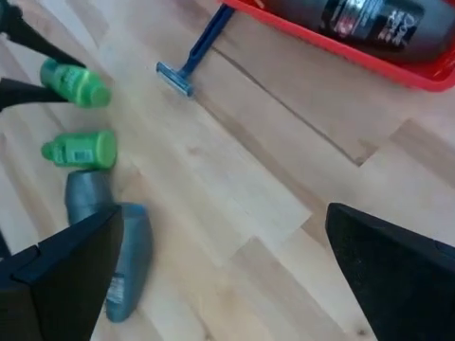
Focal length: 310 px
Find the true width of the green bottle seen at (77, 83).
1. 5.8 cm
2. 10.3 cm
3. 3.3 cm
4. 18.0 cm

3.

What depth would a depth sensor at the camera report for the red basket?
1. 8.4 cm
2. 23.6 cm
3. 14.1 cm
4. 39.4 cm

3.

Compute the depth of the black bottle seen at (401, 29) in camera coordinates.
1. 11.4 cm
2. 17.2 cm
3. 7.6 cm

2.

